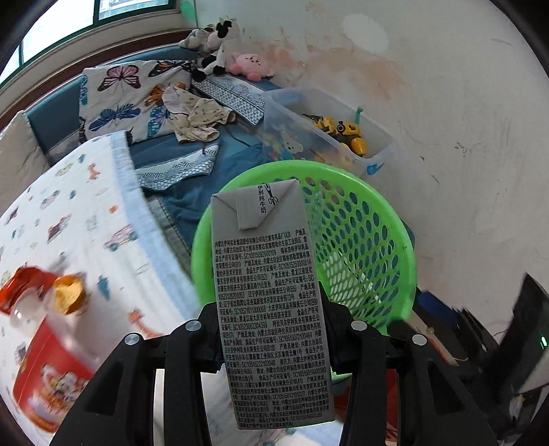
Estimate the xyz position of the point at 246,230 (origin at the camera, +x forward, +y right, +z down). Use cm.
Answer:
(8.7, -1.1, -0.1)

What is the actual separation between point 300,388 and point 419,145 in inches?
32.23

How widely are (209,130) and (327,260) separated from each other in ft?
2.322

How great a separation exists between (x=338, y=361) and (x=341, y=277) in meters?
0.344

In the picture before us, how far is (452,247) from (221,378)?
37.18 inches

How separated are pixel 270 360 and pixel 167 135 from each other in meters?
0.957

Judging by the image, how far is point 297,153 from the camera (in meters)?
0.669

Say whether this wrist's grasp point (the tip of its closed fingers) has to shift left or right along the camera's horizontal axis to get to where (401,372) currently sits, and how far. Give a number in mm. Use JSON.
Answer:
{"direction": "right", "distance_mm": 50}

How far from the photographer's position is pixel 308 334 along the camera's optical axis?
0.074m

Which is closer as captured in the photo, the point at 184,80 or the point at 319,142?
the point at 319,142

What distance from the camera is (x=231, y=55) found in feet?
2.464

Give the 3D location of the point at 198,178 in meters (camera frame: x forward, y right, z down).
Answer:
(0.666, -0.252, -0.185)

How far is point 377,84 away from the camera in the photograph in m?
0.555

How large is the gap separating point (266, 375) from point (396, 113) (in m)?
0.832

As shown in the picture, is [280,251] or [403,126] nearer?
[280,251]

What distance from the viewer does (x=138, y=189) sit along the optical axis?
257 millimetres

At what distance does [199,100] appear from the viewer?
775 mm

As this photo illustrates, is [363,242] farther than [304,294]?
Yes

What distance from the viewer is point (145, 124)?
2.320 feet

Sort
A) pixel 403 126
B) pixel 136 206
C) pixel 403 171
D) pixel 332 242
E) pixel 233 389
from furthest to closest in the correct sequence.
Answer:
pixel 403 171
pixel 403 126
pixel 332 242
pixel 136 206
pixel 233 389

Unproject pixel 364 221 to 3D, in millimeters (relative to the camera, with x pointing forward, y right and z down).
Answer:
(303, 140, -18)

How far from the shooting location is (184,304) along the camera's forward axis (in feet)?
0.645

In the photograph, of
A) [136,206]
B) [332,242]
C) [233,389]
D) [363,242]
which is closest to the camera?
[233,389]

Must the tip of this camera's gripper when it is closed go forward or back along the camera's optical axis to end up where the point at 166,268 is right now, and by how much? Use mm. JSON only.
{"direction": "forward", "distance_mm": 81}

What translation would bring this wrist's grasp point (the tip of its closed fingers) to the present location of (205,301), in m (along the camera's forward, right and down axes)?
(0.056, -0.064, 0.029)

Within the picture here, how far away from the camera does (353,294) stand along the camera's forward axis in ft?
1.110

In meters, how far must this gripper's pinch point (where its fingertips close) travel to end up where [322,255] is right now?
0.318
